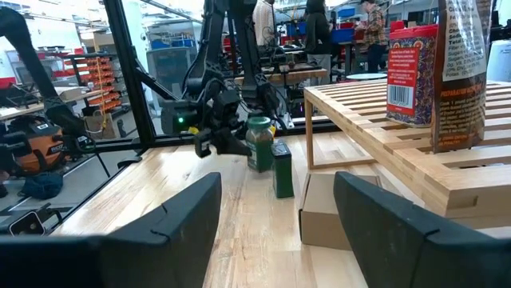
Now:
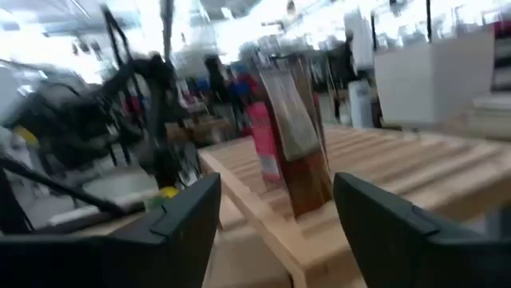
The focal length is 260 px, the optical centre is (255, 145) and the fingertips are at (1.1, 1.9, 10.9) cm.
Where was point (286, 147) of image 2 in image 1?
[447, 67]
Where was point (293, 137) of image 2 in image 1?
[461, 58]
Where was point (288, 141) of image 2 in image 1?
[453, 62]
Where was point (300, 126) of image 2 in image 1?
[472, 47]
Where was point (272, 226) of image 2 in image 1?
[405, 154]
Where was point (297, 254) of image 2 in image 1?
[441, 181]
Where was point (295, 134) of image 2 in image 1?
[464, 55]
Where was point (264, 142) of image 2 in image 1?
[403, 73]
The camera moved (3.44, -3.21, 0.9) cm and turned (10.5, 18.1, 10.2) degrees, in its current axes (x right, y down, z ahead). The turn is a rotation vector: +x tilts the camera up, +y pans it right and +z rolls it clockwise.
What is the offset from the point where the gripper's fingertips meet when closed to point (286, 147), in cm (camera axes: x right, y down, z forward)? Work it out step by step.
In image 1: (447, 67)
Lens distortion: small
With the camera's turn undone = (447, 67) rotated by (-10.5, -18.1, -10.2) degrees = (327, 104)
Shift in y = 104 − 147 = -43 px
Pixels from centre = 104 − 145 = -41 px
Depth = (focal length × move down − pixels from centre × move ahead) / shift = (260 × (-3.21) − (-41) × 0.9) / (-43) = (-834.6 − (-36.9)) / (-43) = -797.7 / (-43) = 18.6 cm
Right of the camera = (x − centre x) × depth / focal length = (286 − 255) × 18.6 / 260 = 2.2 cm
Down from the camera = (y − centre y) × depth / focal length = (147 − 145) × 18.6 / 260 = 0.1 cm
Offset = (right, down, depth) − fingertips = (2.2, 0.1, 18.6) − (1.1, 1.9, 10.9) = (1.1, -1.8, 7.7) cm
Between the fingers? no
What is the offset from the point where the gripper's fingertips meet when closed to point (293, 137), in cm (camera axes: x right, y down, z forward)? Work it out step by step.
In image 1: (461, 58)
Lens distortion: small
With the camera's turn undone = (461, 58) rotated by (-10.5, -18.1, -10.2) degrees = (335, 96)
Shift in x = 335 − 293 = 42 px
Pixels from centre = 335 − 255 = 80 px
Depth = (focal length × move right − pixels from centre × move ahead) / shift = (260 × 3.44 − 80 × 0.9) / 42 = (894.4 − 72) / 42 = 822.4 / 42 = 19.6 cm
Right of the camera = (x − centre x) × depth / focal length = (293 − 255) × 19.6 / 260 = 2.9 cm
Down from the camera = (y − centre y) × depth / focal length = (137 − 145) × 19.6 / 260 = -0.6 cm
Offset = (right, down, depth) − fingertips = (2.9, -0.6, 19.6) − (1.1, 1.9, 10.9) = (1.8, -2.5, 8.7) cm
Between the fingers? no
